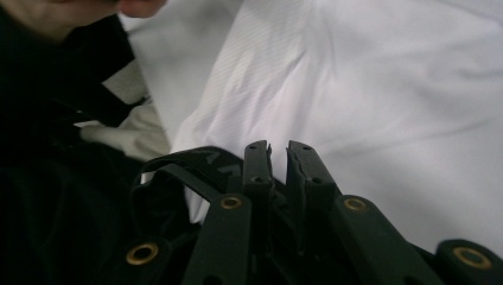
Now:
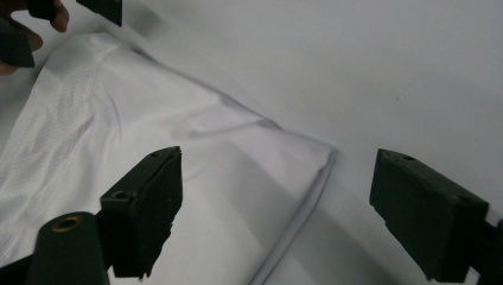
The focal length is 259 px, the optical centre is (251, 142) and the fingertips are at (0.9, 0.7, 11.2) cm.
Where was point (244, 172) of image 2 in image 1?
out of view
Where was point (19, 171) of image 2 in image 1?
[226, 111]
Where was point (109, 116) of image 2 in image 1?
[323, 52]
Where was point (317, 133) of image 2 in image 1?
out of view
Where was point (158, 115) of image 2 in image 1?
[392, 50]
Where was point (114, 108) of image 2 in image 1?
[330, 41]
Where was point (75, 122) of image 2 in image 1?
[284, 59]
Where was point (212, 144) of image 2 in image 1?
[493, 88]
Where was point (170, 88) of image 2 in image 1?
[414, 14]
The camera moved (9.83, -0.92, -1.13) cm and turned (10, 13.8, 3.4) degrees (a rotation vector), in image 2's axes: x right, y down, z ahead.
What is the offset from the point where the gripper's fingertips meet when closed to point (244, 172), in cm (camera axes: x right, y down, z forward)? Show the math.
Same point in image 1: out of view, so can't triangulate
Depth by eye ~ 14.3 cm
Right of the camera = (x - centre x) * depth / focal length = (244 - 251) * 14.3 / 259 = -0.4 cm
Down from the camera = (y - centre y) * depth / focal length = (172 - 142) * 14.3 / 259 = 1.7 cm
Offset = (right, down, depth) - fingertips = (-0.4, 1.7, 14.3) - (0.9, 0.7, 11.2) = (-1.3, 1.0, 3.1) cm
Would closing now pinch that exact spot? no
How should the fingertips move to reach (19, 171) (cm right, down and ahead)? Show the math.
Same point in image 1: (226, 111)
Lens distortion: small
With the camera's turn undone = (226, 111) rotated by (-10, -13.8, -3.4) degrees = (160, 160)
Disparity in x = 160 - 19 = 141 px
Pixels from centre = 160 - 251 = -91 px
Depth = (focal length * move right - pixels from centre * move ahead) / disparity = (259 * 9.83 - (-91) * (-1.13)) / 141 = (2545.97 - 102.83) / 141 = 2443.14 / 141 = 17.3 cm
Right of the camera = (x - centre x) * depth / focal length = (19 - 251) * 17.3 / 259 = -15.5 cm
Down from the camera = (y - centre y) * depth / focal length = (171 - 142) * 17.3 / 259 = 1.9 cm
Offset = (right, down, depth) - fingertips = (-15.5, 1.9, 17.3) - (0.9, 0.7, 11.2) = (-16.4, 1.2, 6.1) cm
Would closing now pinch that exact spot? no
